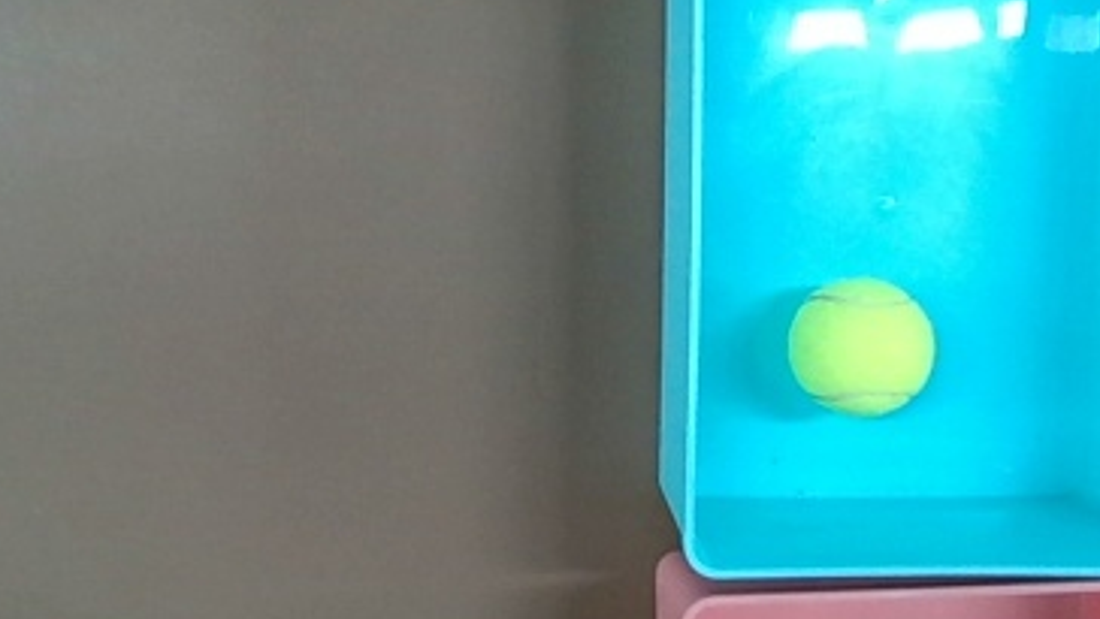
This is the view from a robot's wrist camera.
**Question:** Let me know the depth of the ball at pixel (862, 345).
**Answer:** Looks like 53.4 centimetres.

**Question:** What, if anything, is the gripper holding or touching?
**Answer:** No gripper is visible in the photo, and nothing is seen being held.

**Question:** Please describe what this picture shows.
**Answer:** The picture shows a tennis ball inside a bright blue container, with part of a pink container below it and a plain greyish-brown surface to the left.

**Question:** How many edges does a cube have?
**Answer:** Twelve edges

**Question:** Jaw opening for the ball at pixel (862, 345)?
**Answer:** Something like 6.5 centimetres.

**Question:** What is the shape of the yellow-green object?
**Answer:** Round, like a sphere

